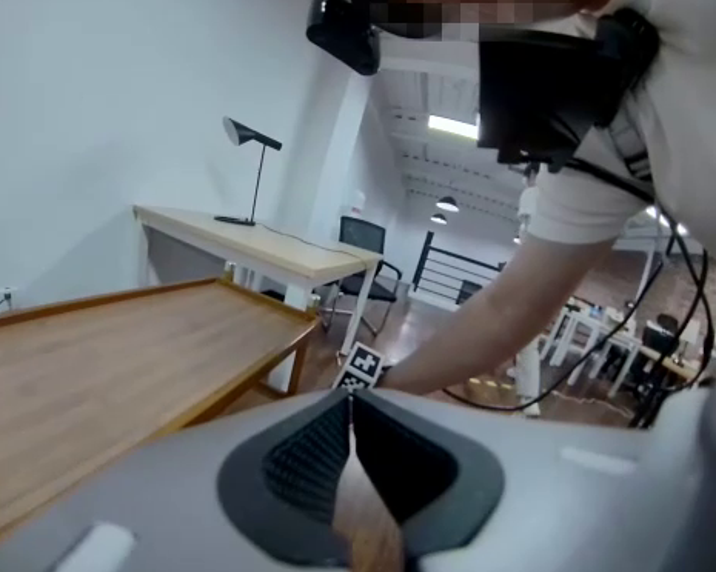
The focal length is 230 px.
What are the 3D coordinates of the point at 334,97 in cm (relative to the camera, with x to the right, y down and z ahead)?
(-14.5, -146.6, 149.2)

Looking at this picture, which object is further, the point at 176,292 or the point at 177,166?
the point at 177,166

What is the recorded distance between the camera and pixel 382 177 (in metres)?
3.727

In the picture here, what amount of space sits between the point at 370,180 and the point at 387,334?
2327mm

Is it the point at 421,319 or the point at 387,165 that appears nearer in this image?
the point at 421,319

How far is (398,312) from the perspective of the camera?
2651mm

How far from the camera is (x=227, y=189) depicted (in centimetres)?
112.5

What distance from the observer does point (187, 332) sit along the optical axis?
0.907 feet

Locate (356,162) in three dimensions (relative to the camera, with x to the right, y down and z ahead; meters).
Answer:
(0.005, -1.501, 2.608)

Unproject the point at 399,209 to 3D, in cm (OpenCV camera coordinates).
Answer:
(85.9, -153.7, 457.2)

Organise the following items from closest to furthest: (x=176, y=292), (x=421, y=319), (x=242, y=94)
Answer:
(x=176, y=292) < (x=242, y=94) < (x=421, y=319)

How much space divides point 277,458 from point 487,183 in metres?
5.133

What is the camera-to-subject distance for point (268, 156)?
1.325 metres

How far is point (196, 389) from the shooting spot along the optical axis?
199 millimetres

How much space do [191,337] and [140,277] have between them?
886mm

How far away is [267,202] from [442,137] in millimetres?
2877

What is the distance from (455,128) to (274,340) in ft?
8.544

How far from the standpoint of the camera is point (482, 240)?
14.285 ft

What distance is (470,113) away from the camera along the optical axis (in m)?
2.317

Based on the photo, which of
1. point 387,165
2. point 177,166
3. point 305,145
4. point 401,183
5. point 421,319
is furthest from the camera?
point 401,183

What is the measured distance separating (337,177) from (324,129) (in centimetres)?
41.5

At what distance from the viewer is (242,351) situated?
0.290 meters

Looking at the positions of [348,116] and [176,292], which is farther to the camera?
[348,116]
